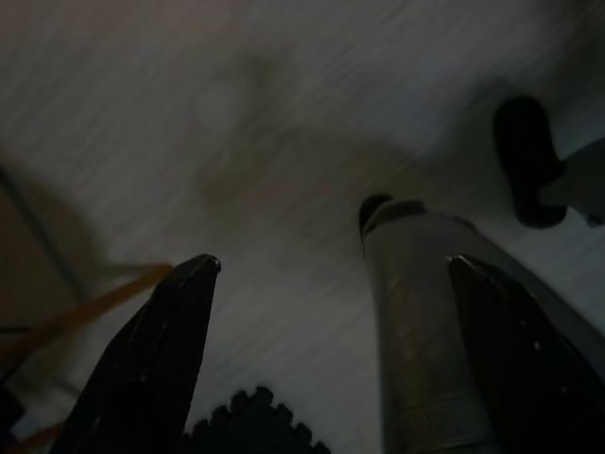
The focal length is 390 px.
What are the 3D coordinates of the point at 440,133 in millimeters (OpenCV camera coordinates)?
(192, -133, 552)

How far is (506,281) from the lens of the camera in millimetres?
87

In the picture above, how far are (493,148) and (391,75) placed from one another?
0.590 ft

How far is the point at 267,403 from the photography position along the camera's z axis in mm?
703

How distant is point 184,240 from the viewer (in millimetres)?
635

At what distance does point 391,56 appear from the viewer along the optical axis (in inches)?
21.04

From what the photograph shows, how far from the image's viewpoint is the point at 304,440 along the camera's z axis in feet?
2.326

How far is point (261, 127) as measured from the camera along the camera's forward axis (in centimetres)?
57.7

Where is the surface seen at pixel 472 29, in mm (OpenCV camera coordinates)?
(223, -264, 516)

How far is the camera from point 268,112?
0.571 metres

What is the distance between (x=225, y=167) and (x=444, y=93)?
0.338 m

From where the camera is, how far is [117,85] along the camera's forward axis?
586 mm

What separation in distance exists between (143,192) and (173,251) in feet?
0.351

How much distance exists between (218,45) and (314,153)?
206 millimetres

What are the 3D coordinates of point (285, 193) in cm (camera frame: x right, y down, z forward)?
(-3.2, -5.1, 59.6)

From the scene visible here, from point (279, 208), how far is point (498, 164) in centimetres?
32.9

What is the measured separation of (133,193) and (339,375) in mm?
464

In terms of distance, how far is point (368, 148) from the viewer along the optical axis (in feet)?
1.859
